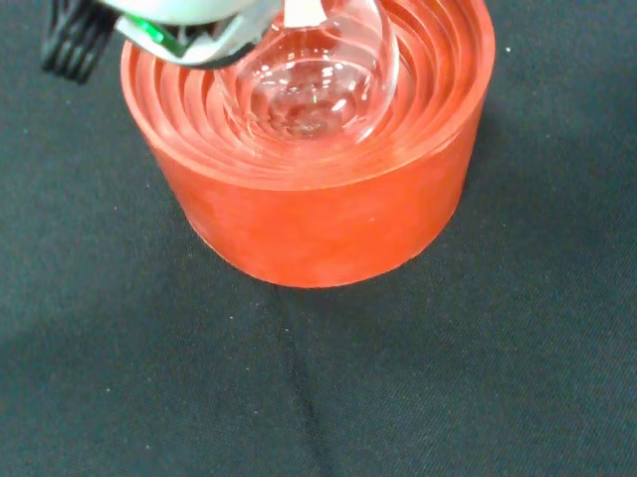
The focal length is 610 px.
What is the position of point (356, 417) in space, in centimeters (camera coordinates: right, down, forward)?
(0.9, 4.6, 15.7)

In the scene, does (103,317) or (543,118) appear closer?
(103,317)

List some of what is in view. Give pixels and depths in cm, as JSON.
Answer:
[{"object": "flask bulb", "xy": [314, 84], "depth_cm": 15.5}, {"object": "stand", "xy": [328, 220], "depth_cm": 14.5}]

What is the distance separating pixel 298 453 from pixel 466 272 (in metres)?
0.069

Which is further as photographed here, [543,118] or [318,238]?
[543,118]

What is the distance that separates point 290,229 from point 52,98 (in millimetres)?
126

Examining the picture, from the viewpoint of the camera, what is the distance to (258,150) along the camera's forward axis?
158 millimetres

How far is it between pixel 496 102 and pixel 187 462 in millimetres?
148

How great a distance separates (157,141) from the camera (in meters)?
0.142

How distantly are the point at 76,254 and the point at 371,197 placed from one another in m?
0.099

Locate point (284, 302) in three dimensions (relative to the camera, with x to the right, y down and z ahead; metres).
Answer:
(-0.011, 0.018, 0.174)

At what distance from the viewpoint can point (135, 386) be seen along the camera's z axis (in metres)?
0.164

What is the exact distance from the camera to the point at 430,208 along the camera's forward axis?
6.36 inches

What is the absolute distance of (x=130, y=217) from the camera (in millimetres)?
193

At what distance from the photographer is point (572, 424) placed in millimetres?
152

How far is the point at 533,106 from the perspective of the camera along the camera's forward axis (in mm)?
206

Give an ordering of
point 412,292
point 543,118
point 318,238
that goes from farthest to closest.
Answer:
point 543,118
point 412,292
point 318,238

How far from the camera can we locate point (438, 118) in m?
0.147
